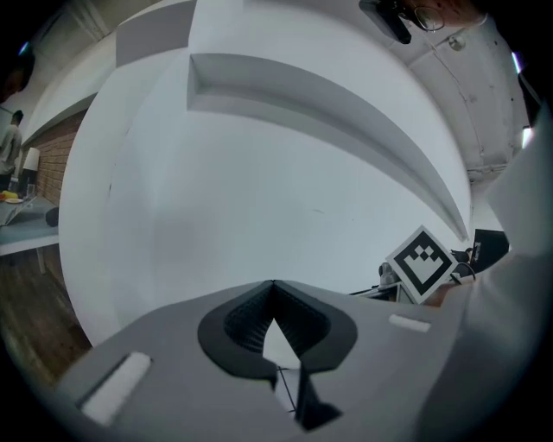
Let me know the depth of the point at (380, 162). I need it in cm. Round it. Leave out the unit.

53

From the camera, how far is the point at (274, 179)? I need it in cm. Round it. Leave out the unit.

43

What is the depth value of the point at (395, 199)? I need it in cm. Round it. Leave out the unit.

57

Which is further off, the point at (210, 243) or the point at (393, 198)?

point at (393, 198)

